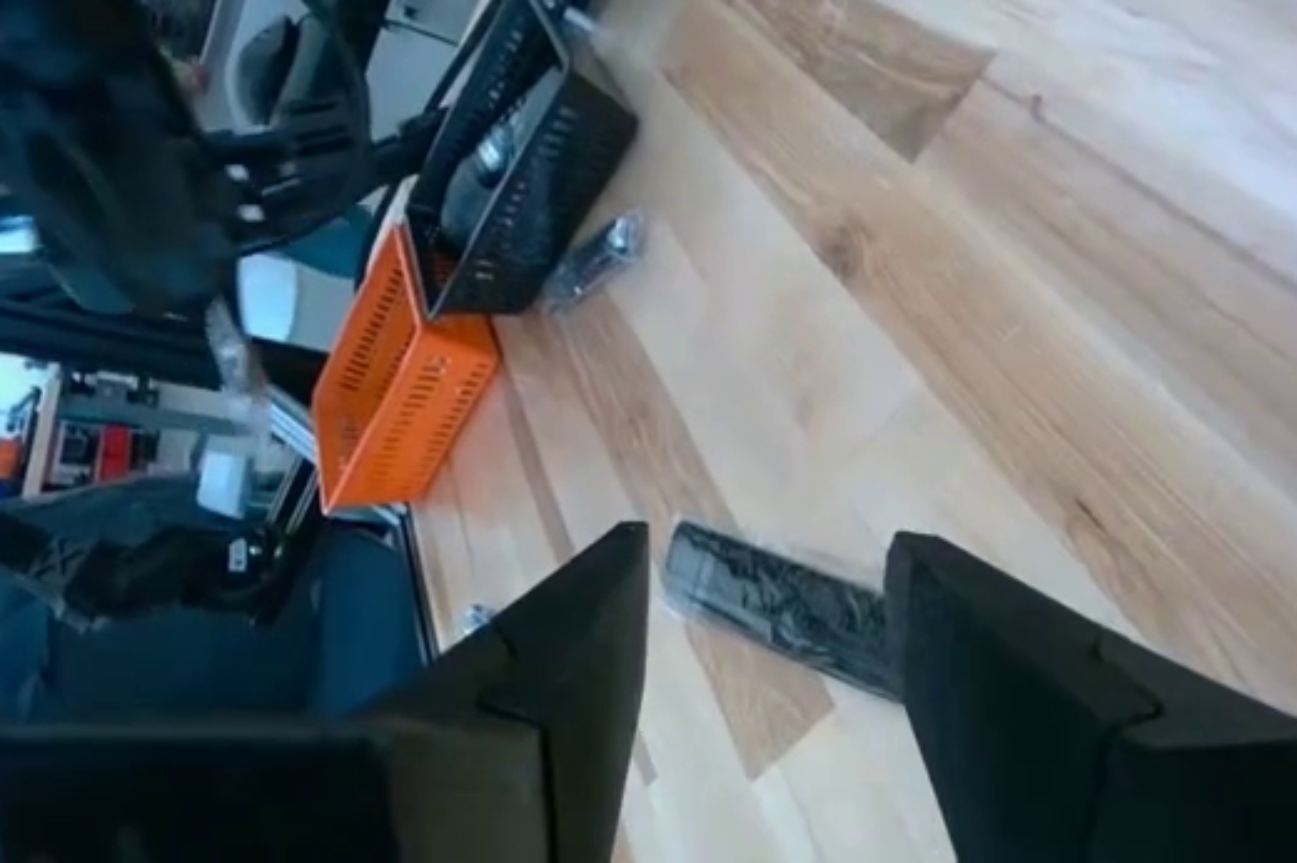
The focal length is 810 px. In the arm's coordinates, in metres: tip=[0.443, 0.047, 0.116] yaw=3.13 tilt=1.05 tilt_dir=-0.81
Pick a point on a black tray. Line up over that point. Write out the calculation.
Black tray: pixel (515, 150)
Going straight down, the gripper lands at: (1164, 607)
Error right in the picture ≈ -0.257 m
Error up in the picture ≈ 0.245 m
Picture right, in the arm's axes = (cos(yaw), sin(yaw)) = (cos(3.13), sin(3.13)) = (-1.000, 0.012)
Picture up, in the arm's axes = (-sin(yaw), cos(yaw)) = (-0.012, -1.000)
Move = error right * picture right + error up * picture up = -0.257 * (-1.000, 0.012) + 0.245 * (-0.012, -1.000) = (0.254, -0.248) m
Target = tip + move = (0.443, 0.047) + (0.254, -0.248) = (0.697, -0.201) m
Length of the move = sqrt(0.254^2 + (-0.248)^2) = 0.355 m
Lined up before moving (within 0.02 m)? 0.355 >= 0.02, so no
